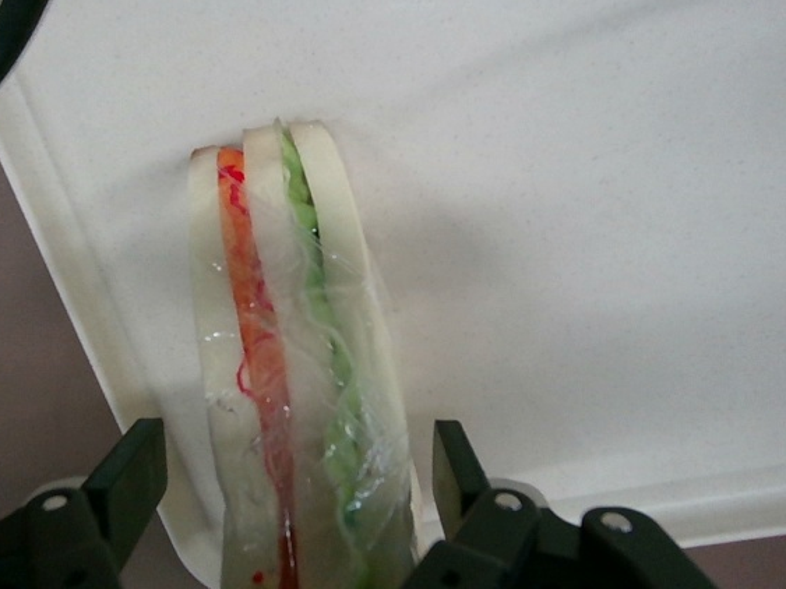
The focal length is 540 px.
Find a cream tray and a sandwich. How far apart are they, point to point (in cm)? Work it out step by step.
Cream tray: pixel (564, 170), depth ≈ 17.1 cm
Sandwich: pixel (291, 378), depth ≈ 14.2 cm
Gap across the image ≈ 10.3 cm
Depth gap = 17.1 - 14.2 = 2.9 cm
Distance = sqrt(gap across the image^2 + depth gap^2) = sqrt(10.3^2 + 2.9^2) = 10.7 cm
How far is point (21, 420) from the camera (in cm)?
22.7
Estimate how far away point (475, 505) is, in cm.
10.8
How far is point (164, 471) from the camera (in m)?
0.15
